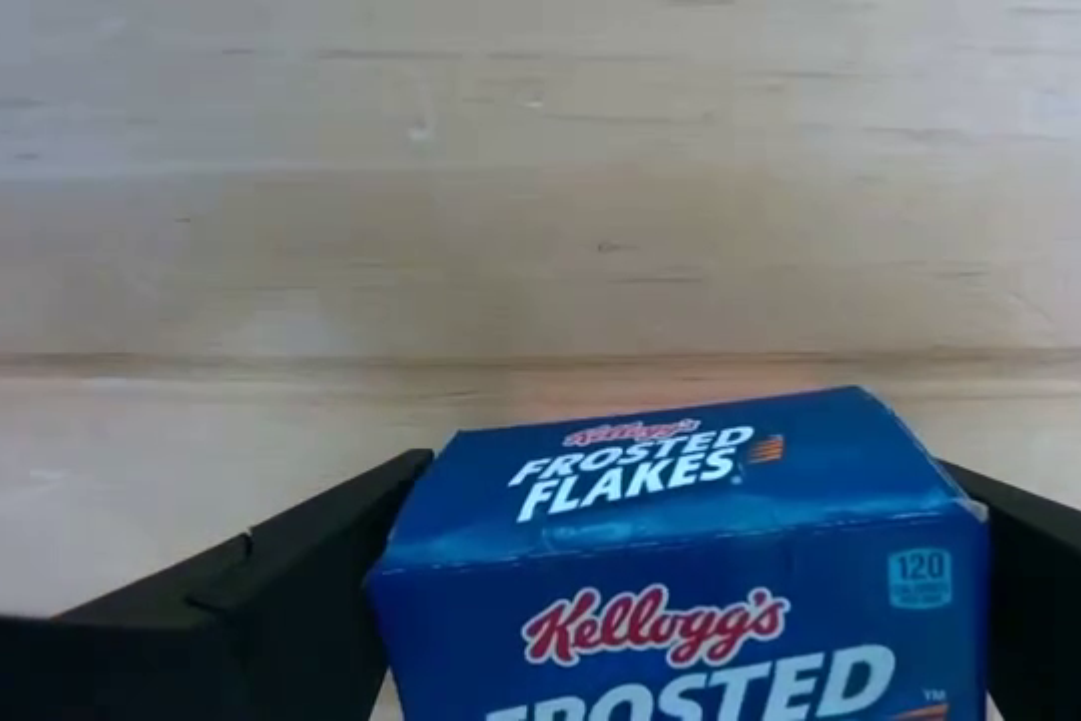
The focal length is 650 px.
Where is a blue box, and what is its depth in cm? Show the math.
Pixel: (711, 561)
Edges: (385, 554), (985, 554)
Span in pixels = 985 − 385 = 600 px
Physical span ≈ 7.0 cm
Depth = focal length × physical span / span in pixels = 650 × 7.0 / 600 = 7.6 cm
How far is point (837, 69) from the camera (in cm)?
9.4
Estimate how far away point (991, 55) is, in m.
0.092
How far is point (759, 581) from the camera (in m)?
0.074
